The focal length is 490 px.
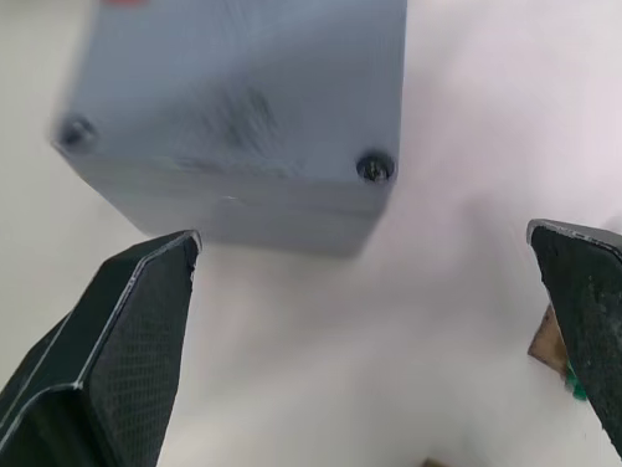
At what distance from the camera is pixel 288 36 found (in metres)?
0.105

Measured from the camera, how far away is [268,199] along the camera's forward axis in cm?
10.9

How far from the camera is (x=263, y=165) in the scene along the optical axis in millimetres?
96

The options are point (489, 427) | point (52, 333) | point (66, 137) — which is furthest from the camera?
point (489, 427)

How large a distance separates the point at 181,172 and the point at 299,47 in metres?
0.037

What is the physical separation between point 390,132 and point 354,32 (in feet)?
0.083

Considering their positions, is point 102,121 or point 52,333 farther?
point 102,121

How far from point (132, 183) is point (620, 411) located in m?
0.100

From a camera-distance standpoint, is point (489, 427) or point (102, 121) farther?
point (489, 427)

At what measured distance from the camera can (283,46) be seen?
0.105m

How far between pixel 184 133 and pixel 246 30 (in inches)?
1.11

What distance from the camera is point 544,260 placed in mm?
98

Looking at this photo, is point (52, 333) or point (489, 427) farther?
point (489, 427)

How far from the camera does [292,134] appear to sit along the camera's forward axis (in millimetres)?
99

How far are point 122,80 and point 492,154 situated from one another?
108mm

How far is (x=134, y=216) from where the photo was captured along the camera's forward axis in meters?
0.124

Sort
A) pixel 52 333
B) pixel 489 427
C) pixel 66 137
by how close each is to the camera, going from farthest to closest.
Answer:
pixel 489 427
pixel 66 137
pixel 52 333

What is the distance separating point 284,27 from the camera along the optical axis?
0.347 ft

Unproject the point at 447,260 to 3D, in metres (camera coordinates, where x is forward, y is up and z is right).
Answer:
(0.141, -0.008, 0.040)

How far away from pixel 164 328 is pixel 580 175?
133 mm

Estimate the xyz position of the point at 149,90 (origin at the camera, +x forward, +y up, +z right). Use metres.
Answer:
(0.100, 0.030, -0.033)

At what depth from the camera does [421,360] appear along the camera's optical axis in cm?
13.5

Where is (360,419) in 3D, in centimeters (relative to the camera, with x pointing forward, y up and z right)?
(13.1, -4.9, 1.3)
